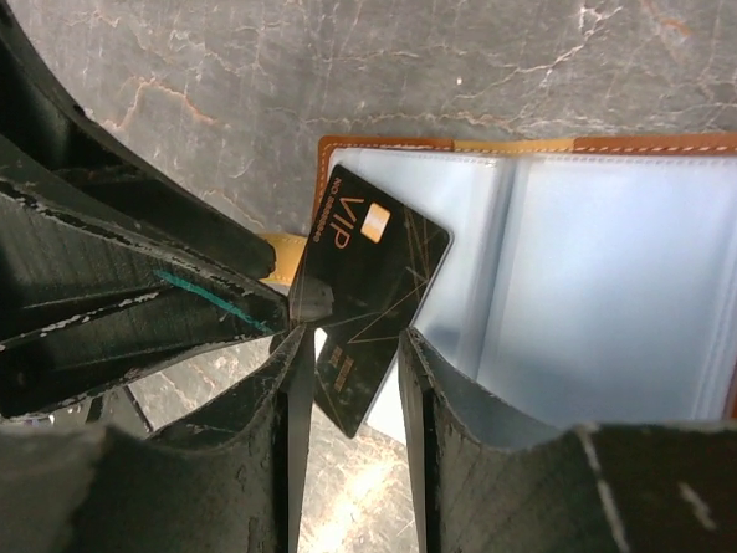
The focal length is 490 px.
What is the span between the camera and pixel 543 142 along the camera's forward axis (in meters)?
0.137

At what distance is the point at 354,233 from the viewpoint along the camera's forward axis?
16.7 centimetres

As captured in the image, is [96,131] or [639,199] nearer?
[639,199]

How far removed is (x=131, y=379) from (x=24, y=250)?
0.044m

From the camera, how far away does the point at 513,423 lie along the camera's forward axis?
0.252 feet

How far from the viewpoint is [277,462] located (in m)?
0.079

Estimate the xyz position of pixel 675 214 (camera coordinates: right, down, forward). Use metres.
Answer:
(0.068, -0.014, 0.107)

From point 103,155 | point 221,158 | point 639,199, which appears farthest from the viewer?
point 221,158

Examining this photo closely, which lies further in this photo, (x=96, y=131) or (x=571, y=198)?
(x=96, y=131)

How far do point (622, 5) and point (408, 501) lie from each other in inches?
6.59

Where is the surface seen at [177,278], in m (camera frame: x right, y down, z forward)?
(-0.053, 0.001, 0.133)

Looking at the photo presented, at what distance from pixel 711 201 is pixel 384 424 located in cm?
11.4

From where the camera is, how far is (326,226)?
0.175 meters

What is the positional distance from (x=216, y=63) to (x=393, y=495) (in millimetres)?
207

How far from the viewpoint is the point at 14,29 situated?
0.468 ft

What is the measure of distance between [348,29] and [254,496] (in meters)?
0.169

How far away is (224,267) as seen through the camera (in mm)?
140

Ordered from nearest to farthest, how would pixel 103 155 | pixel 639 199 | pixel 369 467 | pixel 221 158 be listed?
1. pixel 639 199
2. pixel 103 155
3. pixel 369 467
4. pixel 221 158

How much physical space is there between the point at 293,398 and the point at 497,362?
0.063 metres

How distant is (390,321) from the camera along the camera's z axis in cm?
16.0

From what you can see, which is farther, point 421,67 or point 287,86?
point 287,86

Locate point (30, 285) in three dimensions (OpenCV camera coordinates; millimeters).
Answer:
(-85, 2, 121)

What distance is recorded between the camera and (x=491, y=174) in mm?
136
